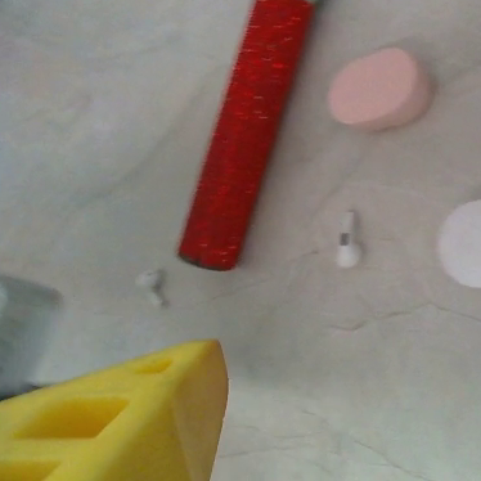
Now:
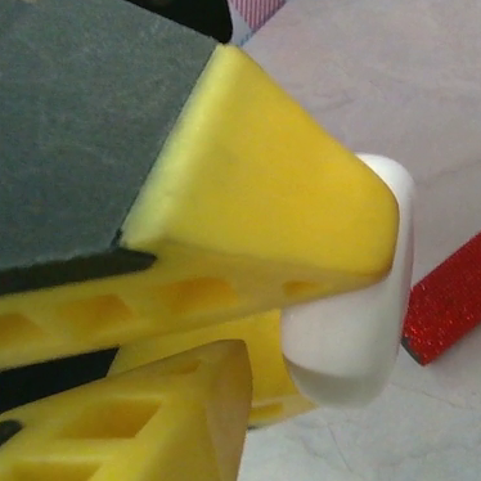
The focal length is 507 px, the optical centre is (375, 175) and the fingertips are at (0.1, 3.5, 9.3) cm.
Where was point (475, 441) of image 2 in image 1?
[287, 295]
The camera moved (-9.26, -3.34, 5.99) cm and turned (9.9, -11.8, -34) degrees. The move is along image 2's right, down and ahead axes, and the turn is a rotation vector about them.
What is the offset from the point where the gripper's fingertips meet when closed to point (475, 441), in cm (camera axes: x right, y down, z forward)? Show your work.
Match in image 1: (287, 295)
Lens distortion: small
With the camera's turn undone = (287, 295) rotated by (-9.9, 11.8, 34) degrees = (306, 340)
Disparity in x = 306 - 475 = -169 px
Pixels from centre = 306 - 375 = -69 px
Depth = (focal length · move right - pixels from centre · move ahead) / disparity = (507 · (-9.26) - (-69) · 5.99) / (-169) = (-4694.82 - (-413.31)) / (-169) = -4281.51 / (-169) = 25.3 cm
Right of the camera = (x - centre x) · depth / focal length = (475 - 375) · 25.3 / 507 = 5.0 cm
Down from the camera = (y - centre y) · depth / focal length = (441 - 175) · 25.3 / 507 = 13.3 cm
From the fingertips = (right, down, depth) - fingertips = (5.0, 13.3, 25.3) - (0.1, 3.5, 9.3) = (4.9, 9.8, 16.0) cm
Between the fingers? no
